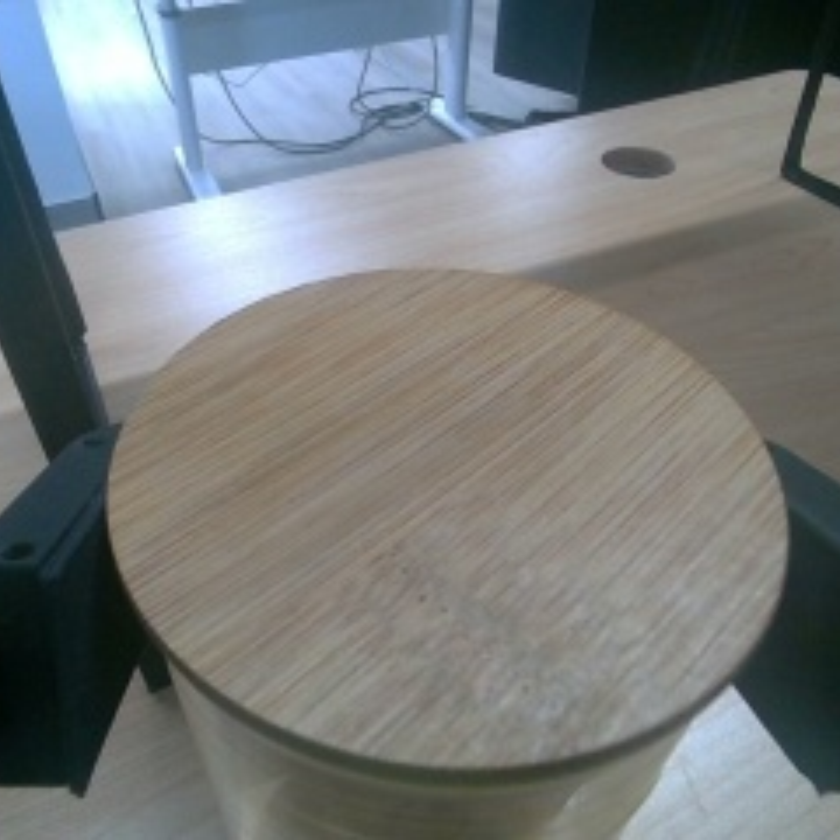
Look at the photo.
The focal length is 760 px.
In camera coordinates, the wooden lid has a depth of 6 cm.
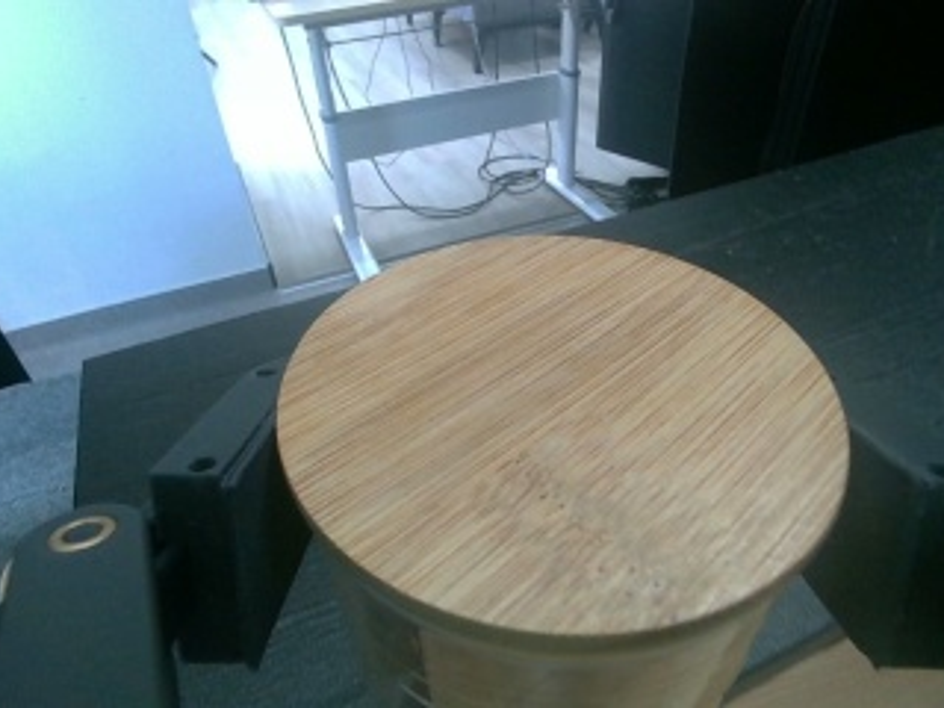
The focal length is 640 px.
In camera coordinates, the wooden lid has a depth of 6 cm.
